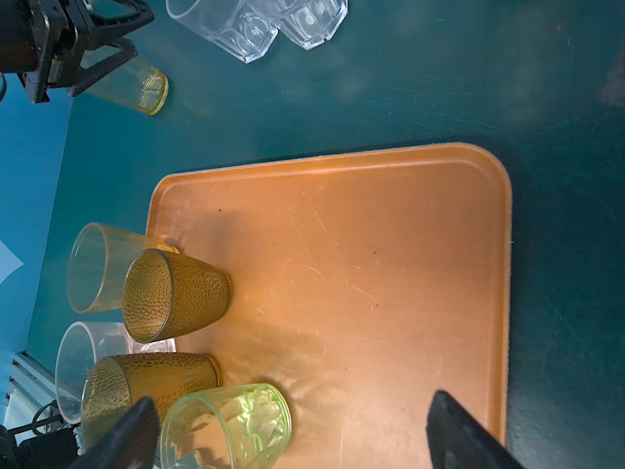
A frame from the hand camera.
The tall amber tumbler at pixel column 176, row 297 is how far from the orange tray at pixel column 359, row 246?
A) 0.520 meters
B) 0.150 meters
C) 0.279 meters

B

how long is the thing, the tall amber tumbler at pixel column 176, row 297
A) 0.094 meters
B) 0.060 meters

A

